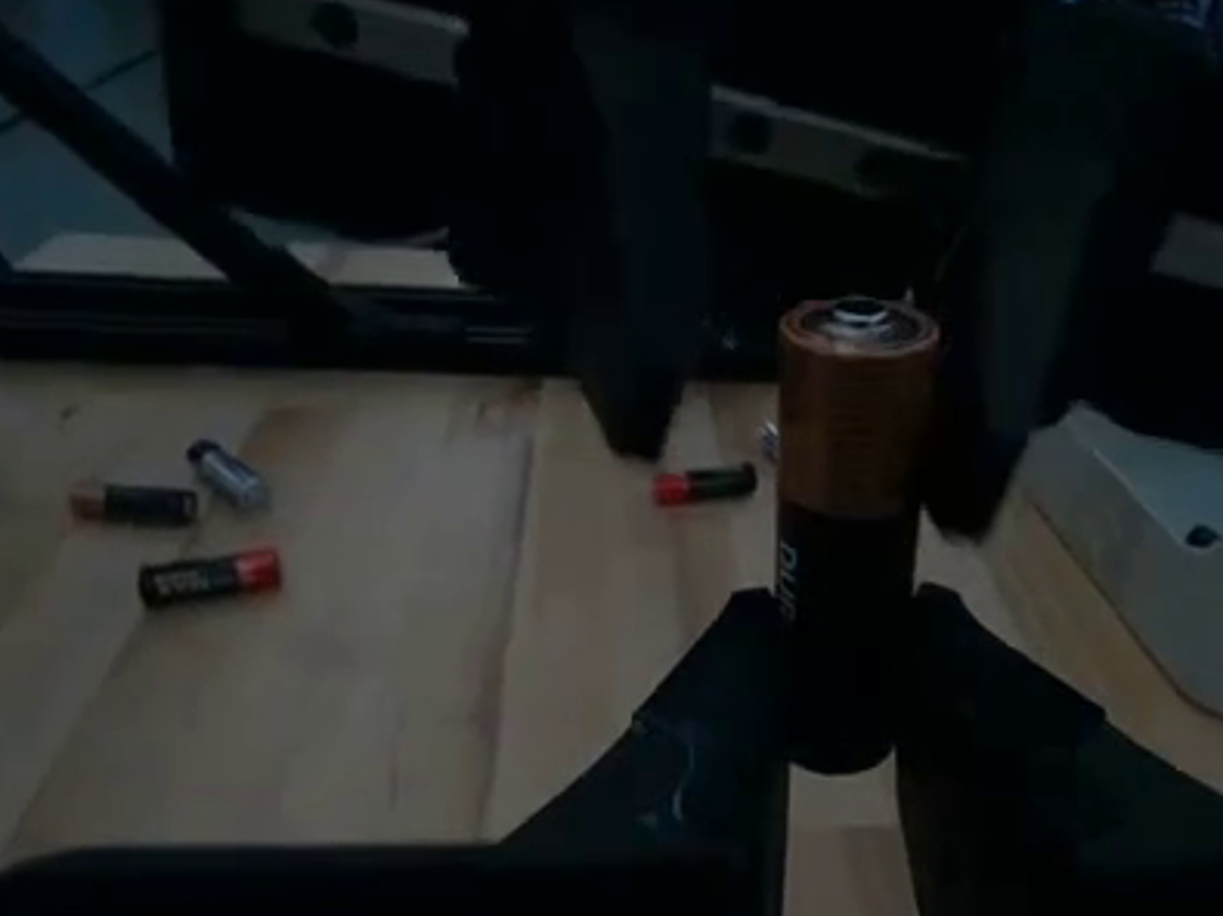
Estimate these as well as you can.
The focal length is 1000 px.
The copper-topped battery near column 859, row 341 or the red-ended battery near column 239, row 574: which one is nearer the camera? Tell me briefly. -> The copper-topped battery, I think.
